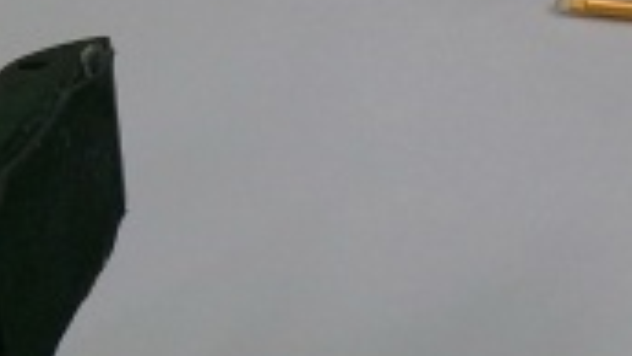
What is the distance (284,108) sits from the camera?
272 millimetres

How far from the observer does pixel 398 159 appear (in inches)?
10.16

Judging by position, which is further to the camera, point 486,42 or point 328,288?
point 486,42

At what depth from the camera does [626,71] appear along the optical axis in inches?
11.57

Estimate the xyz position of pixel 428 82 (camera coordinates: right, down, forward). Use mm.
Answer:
(41, -35, 285)

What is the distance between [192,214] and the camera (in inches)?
9.43

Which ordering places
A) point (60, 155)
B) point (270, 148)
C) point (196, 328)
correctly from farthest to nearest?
point (270, 148), point (196, 328), point (60, 155)

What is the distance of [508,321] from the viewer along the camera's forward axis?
21.8cm

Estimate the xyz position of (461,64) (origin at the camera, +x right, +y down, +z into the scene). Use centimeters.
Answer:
(5.4, -4.2, 29.2)

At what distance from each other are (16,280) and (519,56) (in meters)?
0.250

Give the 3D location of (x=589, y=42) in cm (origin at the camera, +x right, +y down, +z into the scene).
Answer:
(10.8, -5.3, 30.5)

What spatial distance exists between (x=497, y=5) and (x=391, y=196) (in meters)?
0.117

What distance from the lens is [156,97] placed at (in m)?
0.274

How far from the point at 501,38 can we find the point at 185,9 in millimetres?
124

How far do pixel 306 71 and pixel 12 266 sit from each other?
217mm

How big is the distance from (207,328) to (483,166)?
0.333 ft

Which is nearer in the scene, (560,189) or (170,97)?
(560,189)

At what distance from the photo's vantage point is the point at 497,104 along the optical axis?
278mm

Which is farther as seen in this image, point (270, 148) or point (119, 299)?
point (270, 148)

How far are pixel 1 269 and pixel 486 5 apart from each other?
0.275m

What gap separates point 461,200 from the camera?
9.74 inches

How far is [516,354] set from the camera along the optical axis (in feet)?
0.694

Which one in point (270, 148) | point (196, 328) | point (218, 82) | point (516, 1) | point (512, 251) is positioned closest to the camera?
point (196, 328)
